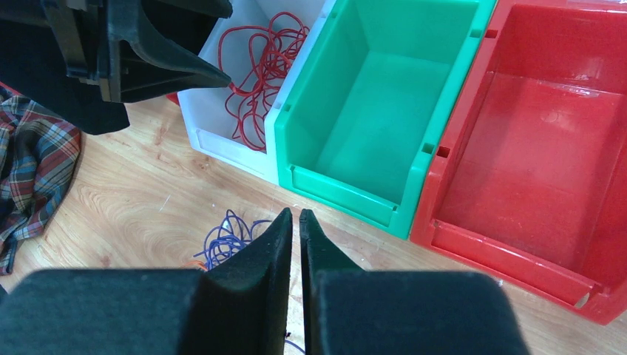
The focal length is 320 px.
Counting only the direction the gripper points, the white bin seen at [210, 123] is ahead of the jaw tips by 0.18 m.
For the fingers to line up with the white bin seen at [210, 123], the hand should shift 0.10 m to the left.
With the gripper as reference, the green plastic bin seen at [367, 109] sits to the right.
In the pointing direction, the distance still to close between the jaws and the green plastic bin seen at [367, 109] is 0.17 m.
